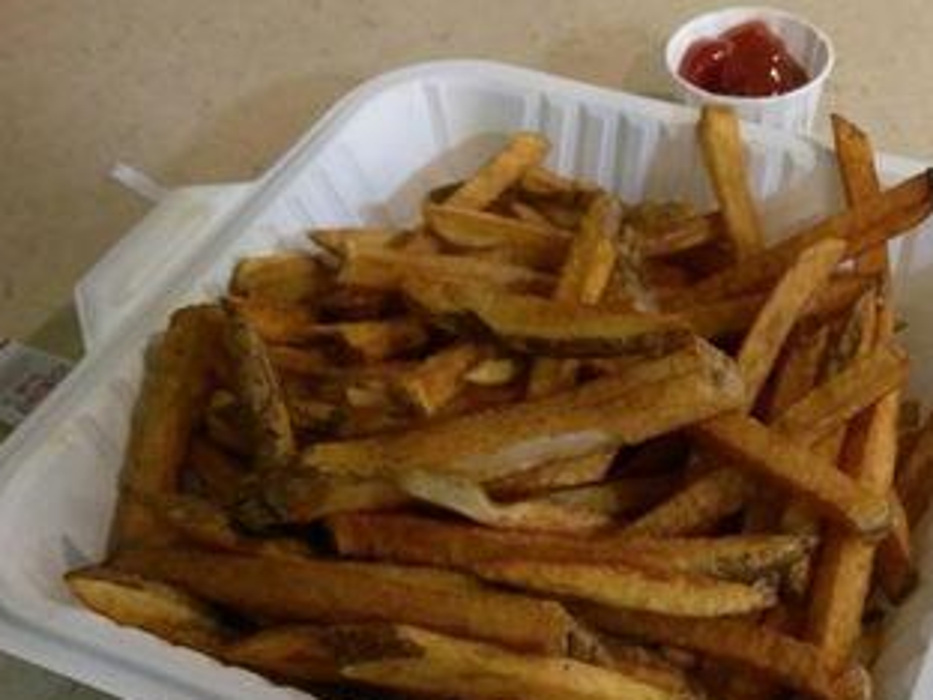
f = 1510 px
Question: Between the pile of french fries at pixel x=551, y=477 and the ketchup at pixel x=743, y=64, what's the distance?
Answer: 17.8cm

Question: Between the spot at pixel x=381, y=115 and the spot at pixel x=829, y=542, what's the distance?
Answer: 18.9cm

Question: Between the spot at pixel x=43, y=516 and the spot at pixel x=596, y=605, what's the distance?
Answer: 12.4cm

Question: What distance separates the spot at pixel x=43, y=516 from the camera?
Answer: 32.7cm

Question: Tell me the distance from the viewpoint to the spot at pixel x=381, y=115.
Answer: 41.8cm

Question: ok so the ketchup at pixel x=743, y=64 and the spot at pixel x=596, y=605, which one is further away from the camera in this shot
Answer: the ketchup at pixel x=743, y=64

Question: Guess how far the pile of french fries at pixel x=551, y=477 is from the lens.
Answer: 31.7cm

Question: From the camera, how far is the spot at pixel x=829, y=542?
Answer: 31.3cm

